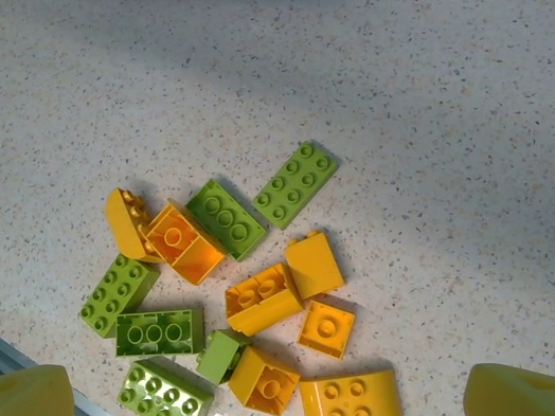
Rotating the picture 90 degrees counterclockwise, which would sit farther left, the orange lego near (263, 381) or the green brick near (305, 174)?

The green brick.

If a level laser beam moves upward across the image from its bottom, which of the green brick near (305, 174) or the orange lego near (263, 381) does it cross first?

The orange lego.

